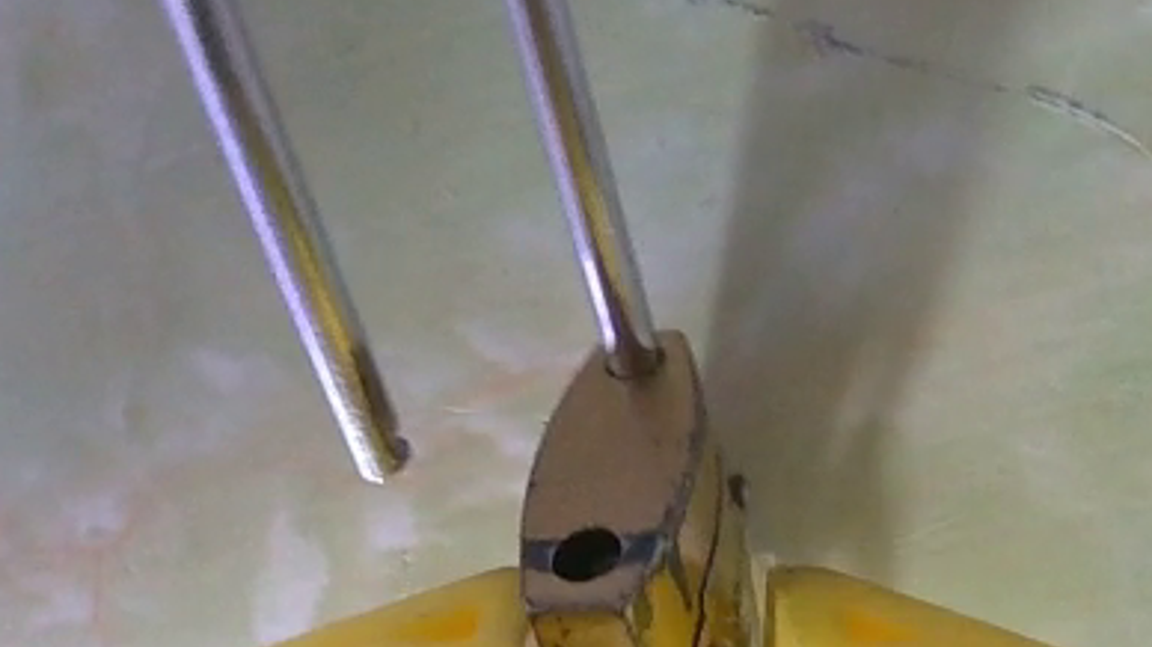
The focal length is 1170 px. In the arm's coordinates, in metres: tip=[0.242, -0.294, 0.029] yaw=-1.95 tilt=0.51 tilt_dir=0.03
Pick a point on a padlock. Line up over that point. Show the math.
Padlock: at (616, 503)
Going straight down, the gripper lands at: (657, 553)
Error right in the picture ≈ -0.002 m
Error up in the picture ≈ 0.007 m
Picture right, in the arm's axes = (cos(yaw), sin(yaw)) = (cos(-1.95), sin(-1.95)) = (-0.370, -0.929)
Picture up, in the arm's axes = (-sin(yaw), cos(yaw)) = (0.929, -0.370)
Move = error right · picture right + error up · picture up = -0.002 · (-0.370, -0.929) + 0.007 · (0.929, -0.370) = (0.007, -0.001) m
Target = tip + move = (0.242, -0.294) + (0.007, -0.001) = (0.249, -0.295) m
Distance to move = √(0.007² + (-0.001)²) = 0.007 m
Lined up to begin with (within 0.02 m)? 0.007 < 0.02, so yes
